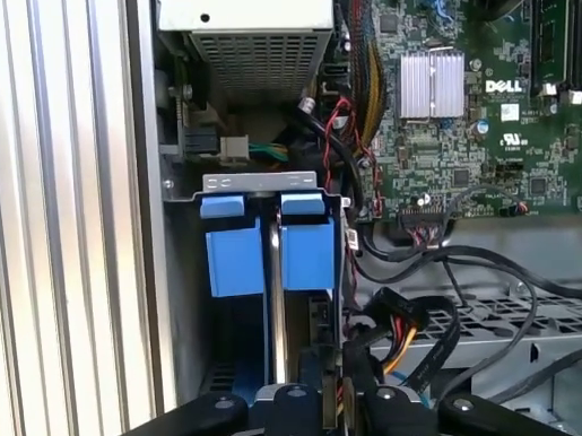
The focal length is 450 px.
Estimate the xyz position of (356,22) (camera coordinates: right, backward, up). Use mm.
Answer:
(34, -236, 102)

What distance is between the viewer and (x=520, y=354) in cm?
24.5

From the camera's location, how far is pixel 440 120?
12.29 inches

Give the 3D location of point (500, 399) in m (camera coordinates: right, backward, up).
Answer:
(0.115, -0.238, -0.100)

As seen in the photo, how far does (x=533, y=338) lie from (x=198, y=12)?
23.7 centimetres

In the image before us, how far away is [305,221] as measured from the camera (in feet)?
0.59

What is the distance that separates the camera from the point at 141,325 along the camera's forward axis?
33.6 centimetres

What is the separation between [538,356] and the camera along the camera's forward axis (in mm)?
244

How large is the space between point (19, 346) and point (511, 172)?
38.6 cm

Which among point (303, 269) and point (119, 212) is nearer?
point (303, 269)

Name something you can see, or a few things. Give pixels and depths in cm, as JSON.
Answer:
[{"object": "green motherboard", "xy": [503, 130], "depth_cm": 31.5}, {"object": "disk", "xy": [309, 254], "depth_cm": 17.8}, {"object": "silver sheet-metal bay bracket", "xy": [255, 179], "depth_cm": 17.5}]

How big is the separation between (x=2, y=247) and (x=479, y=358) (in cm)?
33.3

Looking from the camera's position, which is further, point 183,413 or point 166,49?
point 166,49

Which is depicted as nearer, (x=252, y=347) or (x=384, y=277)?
(x=252, y=347)

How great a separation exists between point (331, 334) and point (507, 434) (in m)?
0.10

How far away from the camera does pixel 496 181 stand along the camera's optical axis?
318 millimetres

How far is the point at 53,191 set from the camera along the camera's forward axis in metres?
0.33

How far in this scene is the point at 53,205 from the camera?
1.072 ft
